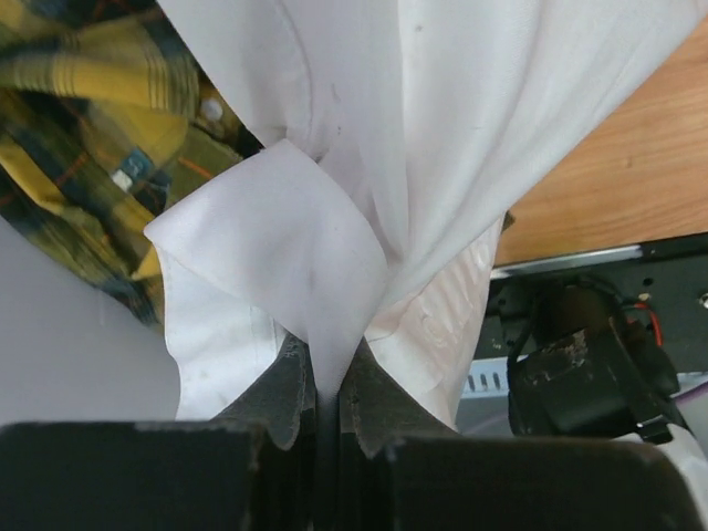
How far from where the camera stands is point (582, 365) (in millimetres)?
257

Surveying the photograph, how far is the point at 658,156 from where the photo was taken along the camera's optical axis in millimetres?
315

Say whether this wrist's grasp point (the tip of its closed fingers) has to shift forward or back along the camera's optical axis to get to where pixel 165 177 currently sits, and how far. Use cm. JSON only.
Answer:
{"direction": "forward", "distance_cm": 14.5}

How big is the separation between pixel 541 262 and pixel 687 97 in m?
0.136

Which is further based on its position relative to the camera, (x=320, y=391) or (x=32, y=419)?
(x=32, y=419)

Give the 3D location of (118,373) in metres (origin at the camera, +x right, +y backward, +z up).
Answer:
(-0.170, -0.337, -0.078)

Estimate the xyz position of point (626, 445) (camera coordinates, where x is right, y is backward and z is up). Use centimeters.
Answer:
(1.9, -3.4, -1.3)

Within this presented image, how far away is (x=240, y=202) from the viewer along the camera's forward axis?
0.407ft

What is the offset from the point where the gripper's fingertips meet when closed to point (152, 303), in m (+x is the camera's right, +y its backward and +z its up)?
(-0.141, -0.196, -0.009)

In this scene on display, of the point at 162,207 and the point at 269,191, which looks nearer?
the point at 269,191

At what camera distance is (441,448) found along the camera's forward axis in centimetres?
3.3

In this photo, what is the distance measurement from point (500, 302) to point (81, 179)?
0.316m

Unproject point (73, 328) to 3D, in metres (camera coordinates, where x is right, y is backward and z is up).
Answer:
(-0.186, -0.307, -0.042)

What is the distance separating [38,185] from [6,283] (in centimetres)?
6.1

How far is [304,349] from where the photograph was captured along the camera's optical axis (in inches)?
4.39

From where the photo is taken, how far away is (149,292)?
338 millimetres

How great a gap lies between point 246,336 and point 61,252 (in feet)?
0.717

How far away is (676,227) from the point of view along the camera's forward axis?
33.4 centimetres

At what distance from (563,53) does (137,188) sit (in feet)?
0.866

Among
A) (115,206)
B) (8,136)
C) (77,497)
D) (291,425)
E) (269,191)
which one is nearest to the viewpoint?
(77,497)

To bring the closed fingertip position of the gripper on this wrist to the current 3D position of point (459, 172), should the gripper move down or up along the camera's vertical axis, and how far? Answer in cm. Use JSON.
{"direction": "up", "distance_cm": 4.4}

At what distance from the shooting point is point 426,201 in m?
0.132

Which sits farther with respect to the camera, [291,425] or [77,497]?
[291,425]

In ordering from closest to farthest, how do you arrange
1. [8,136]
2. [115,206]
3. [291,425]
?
1. [291,425]
2. [8,136]
3. [115,206]

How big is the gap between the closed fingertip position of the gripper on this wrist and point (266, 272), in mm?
33

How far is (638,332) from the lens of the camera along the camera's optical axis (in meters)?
0.263

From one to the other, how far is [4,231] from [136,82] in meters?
0.128
